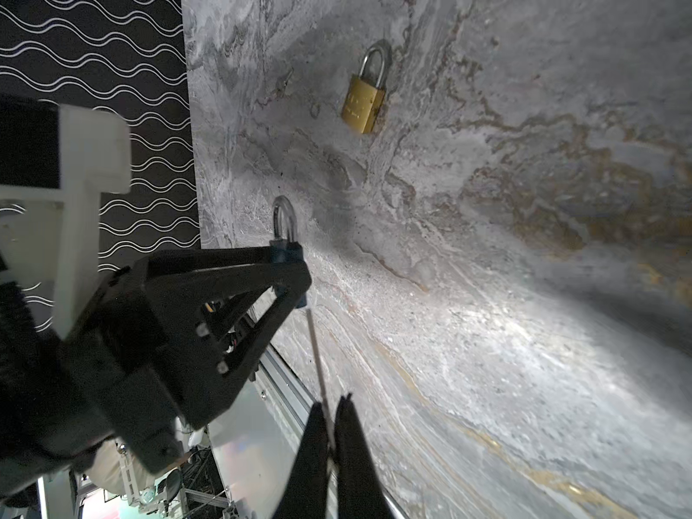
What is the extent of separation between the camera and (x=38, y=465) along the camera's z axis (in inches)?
4.49

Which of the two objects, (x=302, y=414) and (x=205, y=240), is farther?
(x=205, y=240)

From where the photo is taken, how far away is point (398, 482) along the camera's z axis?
8.08 inches

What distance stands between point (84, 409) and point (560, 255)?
0.654 ft

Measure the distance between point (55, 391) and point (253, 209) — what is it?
0.864 ft

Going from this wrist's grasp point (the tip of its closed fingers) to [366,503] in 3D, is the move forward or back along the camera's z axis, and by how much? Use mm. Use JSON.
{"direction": "back", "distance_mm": 37}

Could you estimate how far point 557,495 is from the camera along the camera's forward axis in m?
0.13

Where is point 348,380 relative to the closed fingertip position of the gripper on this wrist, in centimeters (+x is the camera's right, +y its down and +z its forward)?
(0.7, 4.4, 14.3)

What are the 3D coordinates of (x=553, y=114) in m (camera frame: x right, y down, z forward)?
(0.075, -0.049, 0.107)

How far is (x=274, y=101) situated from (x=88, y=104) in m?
0.49

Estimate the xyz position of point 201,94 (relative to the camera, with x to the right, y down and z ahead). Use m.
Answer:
(-0.242, -0.258, 0.467)

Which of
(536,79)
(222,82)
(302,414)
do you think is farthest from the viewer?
(222,82)

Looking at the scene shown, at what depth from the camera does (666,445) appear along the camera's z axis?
0.323 ft

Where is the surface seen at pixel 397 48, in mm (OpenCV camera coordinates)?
(27, -107, 155)

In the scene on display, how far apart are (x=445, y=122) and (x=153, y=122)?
0.66 metres

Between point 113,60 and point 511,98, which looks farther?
point 113,60

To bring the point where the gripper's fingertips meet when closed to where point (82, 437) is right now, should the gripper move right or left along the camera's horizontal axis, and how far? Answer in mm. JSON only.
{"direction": "left", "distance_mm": 107}

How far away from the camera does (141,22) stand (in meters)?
0.53

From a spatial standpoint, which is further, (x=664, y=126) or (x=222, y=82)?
(x=222, y=82)

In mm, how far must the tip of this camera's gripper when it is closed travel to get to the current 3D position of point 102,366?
86

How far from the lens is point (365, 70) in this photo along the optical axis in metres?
0.17

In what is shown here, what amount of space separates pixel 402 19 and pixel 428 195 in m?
0.09

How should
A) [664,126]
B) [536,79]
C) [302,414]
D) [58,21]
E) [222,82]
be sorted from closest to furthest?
[664,126], [536,79], [302,414], [222,82], [58,21]

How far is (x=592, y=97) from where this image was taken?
0.10 meters

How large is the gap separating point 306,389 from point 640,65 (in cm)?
30.5

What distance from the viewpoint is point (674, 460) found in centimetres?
9.8

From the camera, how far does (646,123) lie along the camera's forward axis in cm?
9.1
